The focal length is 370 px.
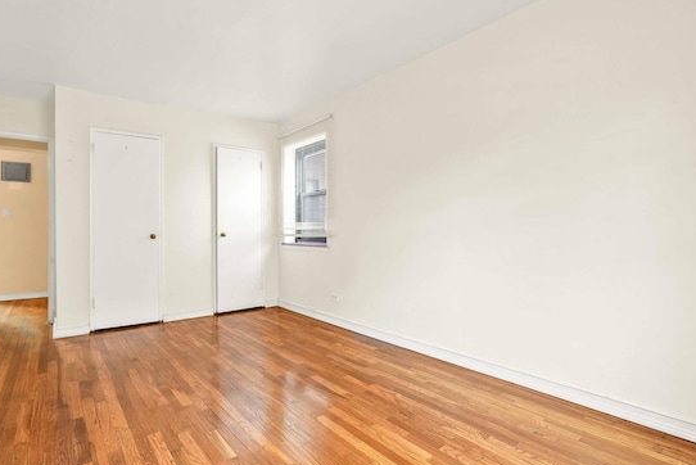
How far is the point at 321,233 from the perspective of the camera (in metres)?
4.52

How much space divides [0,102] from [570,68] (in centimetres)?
548

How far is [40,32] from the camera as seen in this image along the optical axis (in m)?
2.75

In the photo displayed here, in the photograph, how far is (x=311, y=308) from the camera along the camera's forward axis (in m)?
4.66

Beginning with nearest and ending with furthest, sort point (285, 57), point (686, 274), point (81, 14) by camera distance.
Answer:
point (686, 274), point (81, 14), point (285, 57)

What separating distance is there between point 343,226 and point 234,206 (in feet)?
5.52

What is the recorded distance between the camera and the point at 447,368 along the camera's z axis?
9.75 ft

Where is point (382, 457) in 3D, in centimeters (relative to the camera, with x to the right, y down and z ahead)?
(16, 110, 176)

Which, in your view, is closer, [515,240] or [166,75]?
[515,240]

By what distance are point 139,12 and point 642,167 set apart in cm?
334

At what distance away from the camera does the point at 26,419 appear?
80.9 inches

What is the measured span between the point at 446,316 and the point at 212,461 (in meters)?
2.08

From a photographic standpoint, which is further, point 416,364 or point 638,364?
point 416,364

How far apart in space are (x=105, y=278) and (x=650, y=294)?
480 cm

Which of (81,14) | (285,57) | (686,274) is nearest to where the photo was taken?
(686,274)

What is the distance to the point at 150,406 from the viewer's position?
2.24 meters

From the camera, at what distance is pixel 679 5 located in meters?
2.03

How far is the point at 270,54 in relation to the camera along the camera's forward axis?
3.20 metres

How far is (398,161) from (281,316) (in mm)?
2506

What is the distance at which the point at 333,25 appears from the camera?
9.05 feet

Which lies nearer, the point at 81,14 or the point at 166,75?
the point at 81,14

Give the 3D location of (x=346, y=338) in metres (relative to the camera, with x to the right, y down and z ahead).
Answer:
(-0.03, 1.10, 3.77)

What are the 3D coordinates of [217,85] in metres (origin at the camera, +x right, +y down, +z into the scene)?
(-1.38, -1.54, 3.83)
